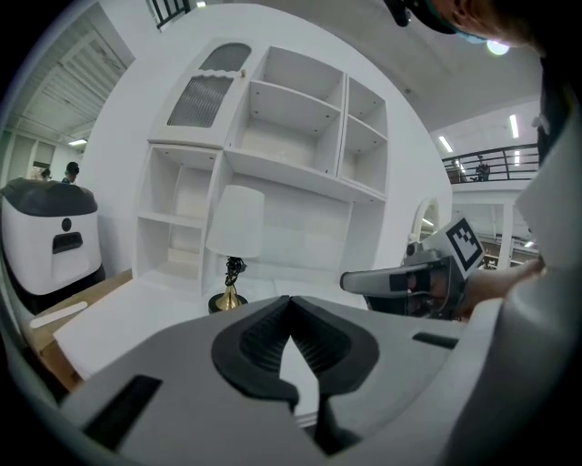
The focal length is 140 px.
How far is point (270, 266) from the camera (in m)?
0.70
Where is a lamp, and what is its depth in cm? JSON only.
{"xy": [232, 244], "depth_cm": 31.4}
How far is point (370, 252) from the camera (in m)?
0.61
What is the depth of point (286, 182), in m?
0.64
